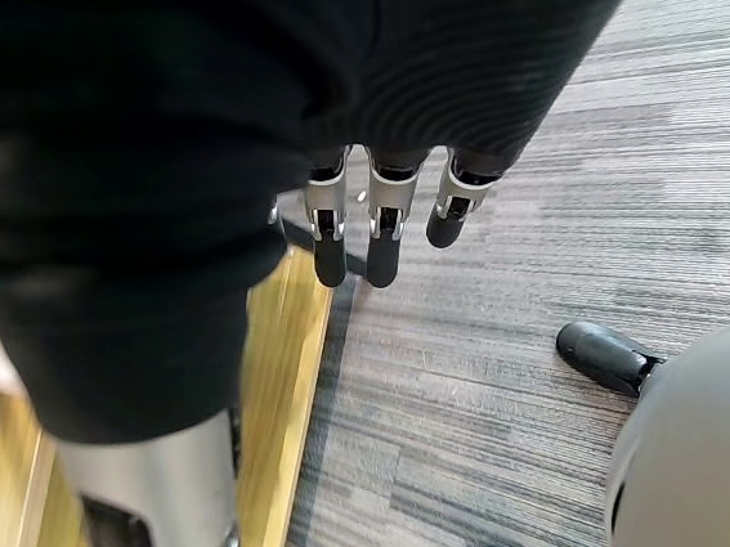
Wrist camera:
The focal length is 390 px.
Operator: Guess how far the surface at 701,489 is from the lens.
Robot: 16 cm
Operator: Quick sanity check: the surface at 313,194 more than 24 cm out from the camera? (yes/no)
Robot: No
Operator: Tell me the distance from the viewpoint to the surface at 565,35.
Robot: 5 cm
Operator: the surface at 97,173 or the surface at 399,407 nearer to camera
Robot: The surface at 97,173
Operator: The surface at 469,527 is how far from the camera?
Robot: 53 cm
